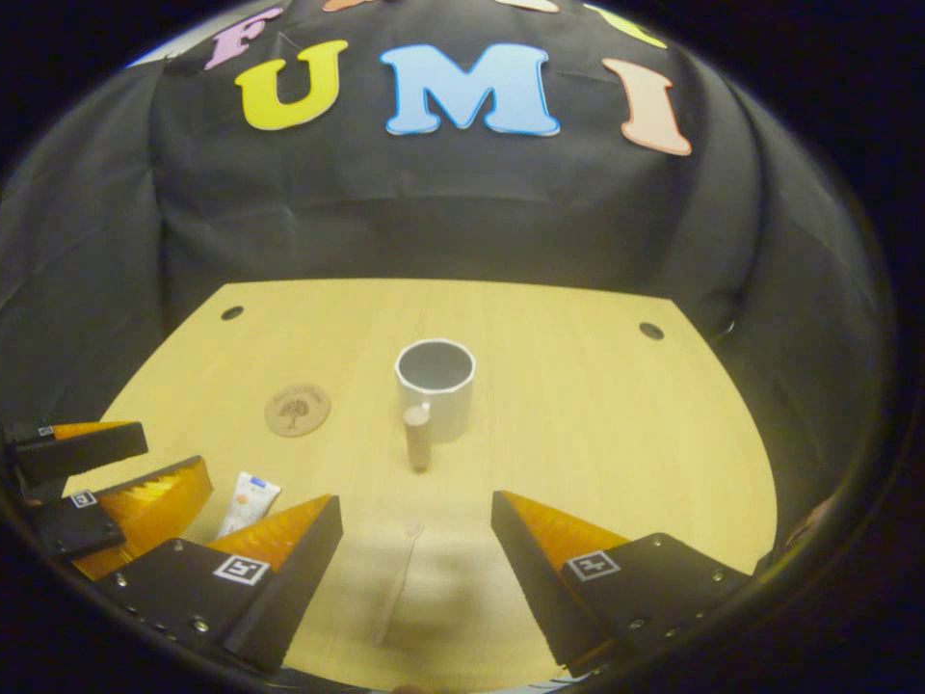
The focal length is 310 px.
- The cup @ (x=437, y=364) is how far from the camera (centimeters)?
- 34.7 centimeters
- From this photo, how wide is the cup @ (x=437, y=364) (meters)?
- 0.064 meters
